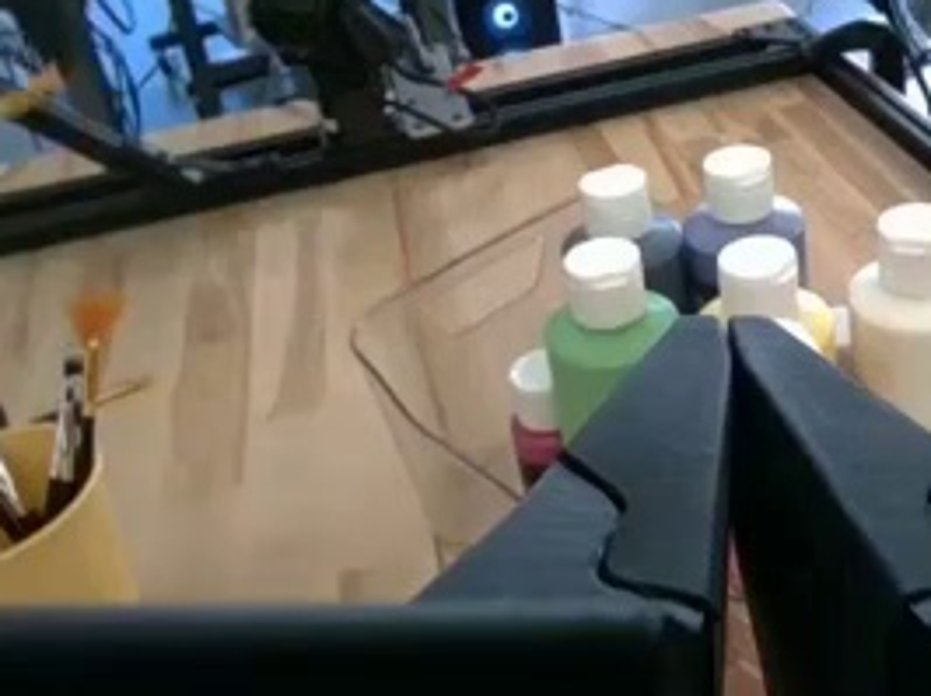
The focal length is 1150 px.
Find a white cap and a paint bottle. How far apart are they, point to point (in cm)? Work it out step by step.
White cap: at (610, 306), depth: about 39.2 cm
Paint bottle: at (740, 211), depth: about 44.4 cm
Gap across the image: about 5.8 cm
Depth gap = 44.4 - 39.2 = 5.2 cm
Distance = sqrt(gap across the image^2 + depth gap^2) = sqrt(5.8^2 + 5.2^2) = 7.8 cm
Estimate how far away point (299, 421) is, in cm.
61.0
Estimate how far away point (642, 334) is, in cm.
39.8
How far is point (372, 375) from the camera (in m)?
0.64
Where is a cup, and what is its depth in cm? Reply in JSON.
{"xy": [64, 568], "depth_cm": 40.9}
